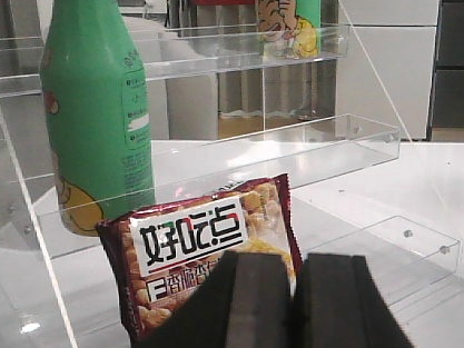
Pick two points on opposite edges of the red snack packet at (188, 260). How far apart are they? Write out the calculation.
Real size ≈ 13.3 cm
Opposite edges: (117, 280), (292, 233)
Apparent size = sqrt((292 - 117)^2 + (280 - 233)^2) = 181 px
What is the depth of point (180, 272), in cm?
35.4
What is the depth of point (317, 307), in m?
0.090
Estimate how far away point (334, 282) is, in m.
0.099
